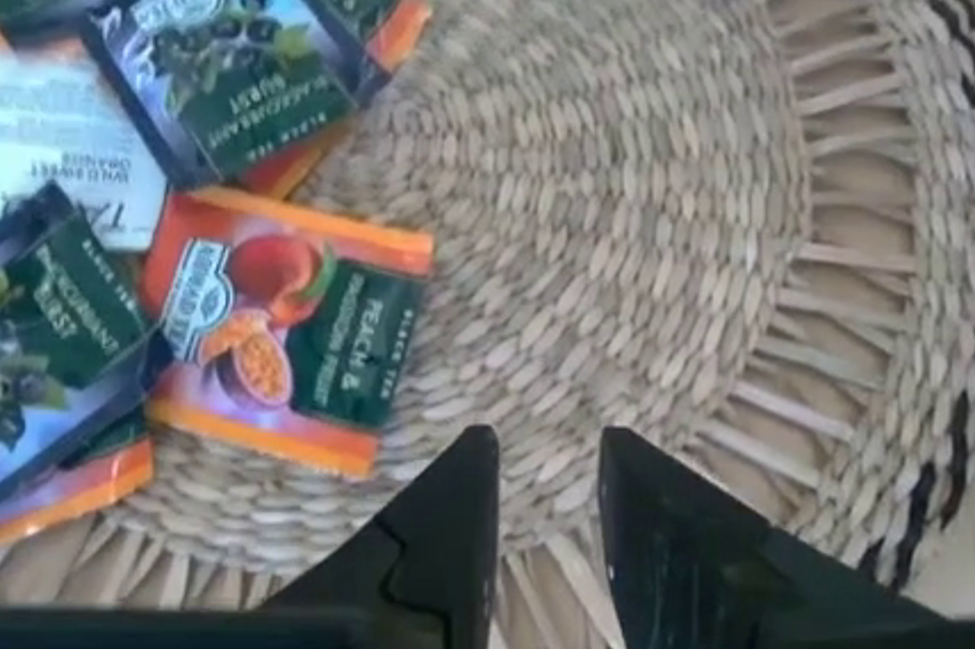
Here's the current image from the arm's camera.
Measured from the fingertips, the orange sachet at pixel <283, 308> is 4.3 inches away.
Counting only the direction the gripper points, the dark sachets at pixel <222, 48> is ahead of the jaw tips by 5.2 inches.
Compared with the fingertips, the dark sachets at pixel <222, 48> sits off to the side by 3.3 inches left.
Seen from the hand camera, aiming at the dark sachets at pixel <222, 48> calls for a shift up.
